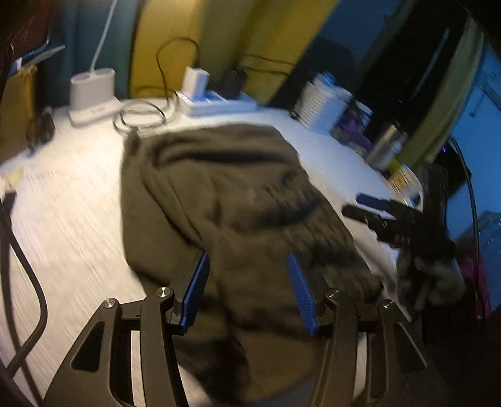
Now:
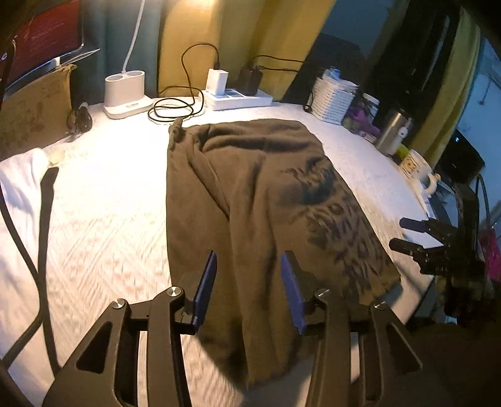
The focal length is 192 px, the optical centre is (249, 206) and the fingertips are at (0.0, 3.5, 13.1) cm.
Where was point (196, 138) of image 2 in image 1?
[150, 149]
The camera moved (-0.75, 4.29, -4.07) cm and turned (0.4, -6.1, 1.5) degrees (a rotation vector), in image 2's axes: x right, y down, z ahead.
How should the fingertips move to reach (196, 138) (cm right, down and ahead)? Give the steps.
Match in image 1: (150, 149)
Lens distortion: too large to triangulate
Depth by eye ≈ 24.4 cm
Right of the camera ≈ -7.3 cm
Down from the camera ≈ -9.3 cm
From the fingertips = (right, down, depth) − fingertips = (-7.3, -9.3, 24.4) − (0.0, 3.5, 13.1) = (-7.3, -12.8, 11.3) cm
Between the fingers? no
